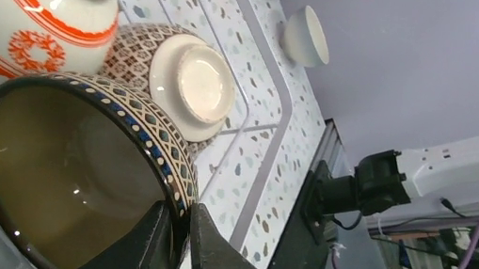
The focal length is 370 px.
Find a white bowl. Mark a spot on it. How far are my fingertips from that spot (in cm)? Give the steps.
Where the fingertips would meet: at (179, 208), depth: about 14.8 cm
White bowl: at (307, 35), depth: about 66.9 cm
Forward = object depth - fingertip depth = 66.9 - 14.8 = 52.1 cm
Right of the fingertips: about 20.5 cm
Down from the fingertips: about -23.0 cm
Straight-line distance = sqrt(forward^2 + right^2 + down^2) = sqrt(52.1^2 + 20.5^2 + (-23.0)^2) = 60.5 cm
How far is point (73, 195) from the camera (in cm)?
18.4
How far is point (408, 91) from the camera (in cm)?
80.2
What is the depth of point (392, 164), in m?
0.579
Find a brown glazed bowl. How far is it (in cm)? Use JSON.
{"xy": [71, 168], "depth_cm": 18.2}
